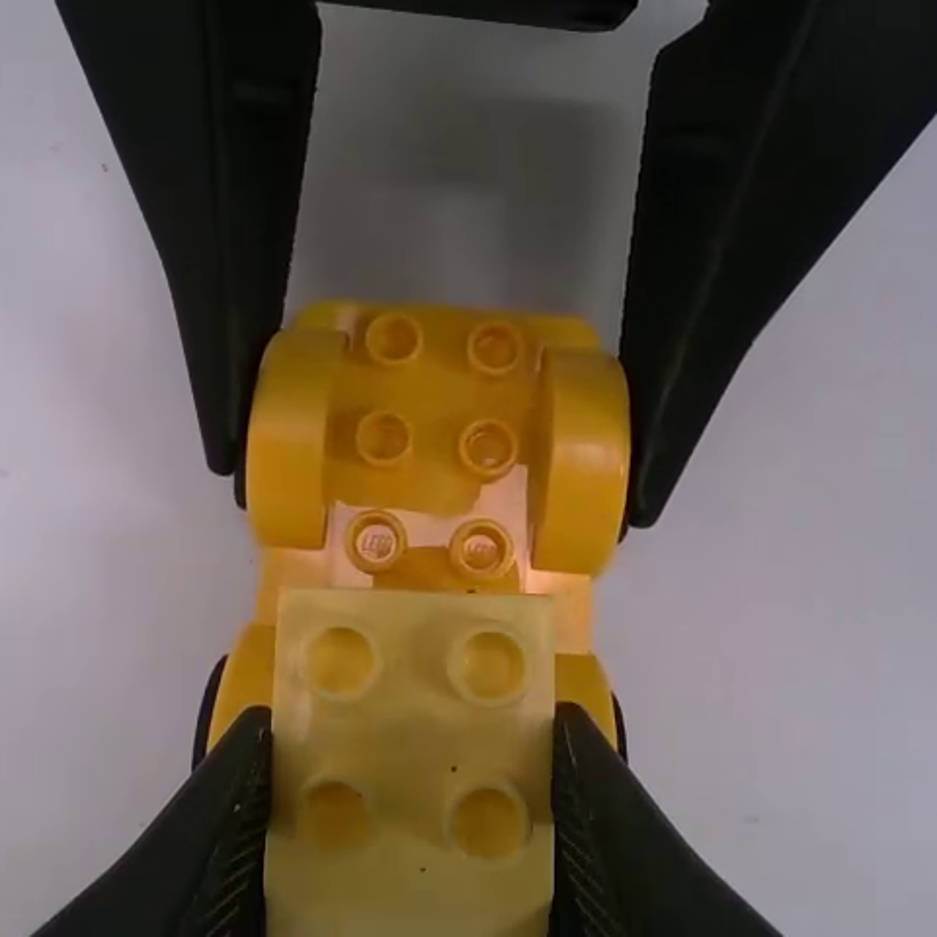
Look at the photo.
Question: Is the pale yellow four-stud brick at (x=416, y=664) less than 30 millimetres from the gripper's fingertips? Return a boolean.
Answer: True

